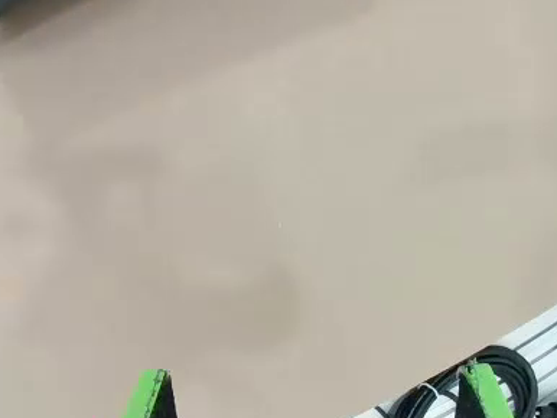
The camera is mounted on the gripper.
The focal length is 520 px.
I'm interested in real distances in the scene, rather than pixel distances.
1. Kindly provide the distance between point 45,52 and point 214,299.
Around 6.8 inches.
2. What's the 3D distance point 514,248 to point 224,189?
Around 7.8 inches.
3. Which is nearer to the camera, would you say: point 123,90 or point 514,248?
Point 123,90.
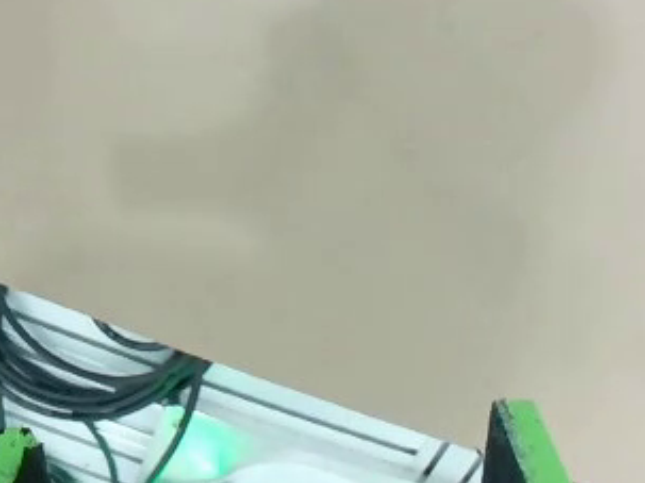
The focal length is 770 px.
4. Kindly provide the distance between point 96,273 and point 20,84.
Around 3.3 inches.
5. What's the 3D distance point 5,403 to point 424,450?
Around 12.0 inches.
6. Which is nearer to the camera, would you say: point 424,450 or point 96,273?
Point 96,273.
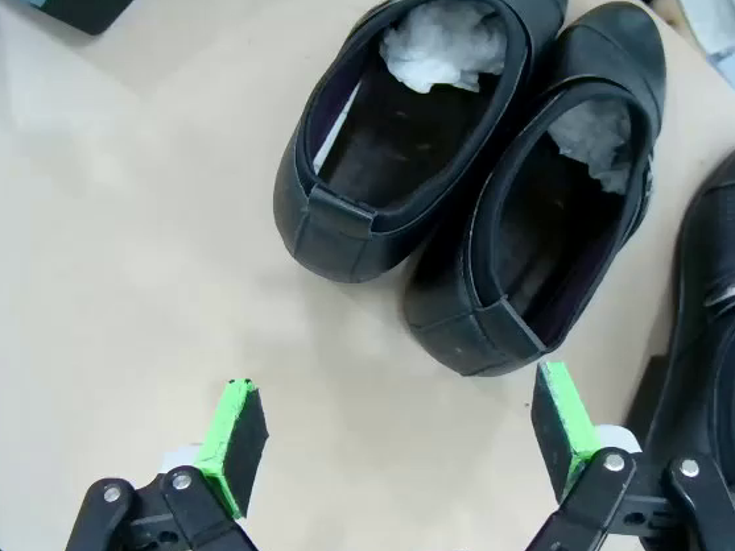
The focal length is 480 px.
7. Kindly provide the distance between point 707,260 and point 553,302.
Around 5.2 inches.
8. What's the 3D distance point 594,49 to point 632,259?
Around 5.1 inches.
9. Which is nearer to the camera, would you say: point 707,260 or point 729,471?
Point 729,471.
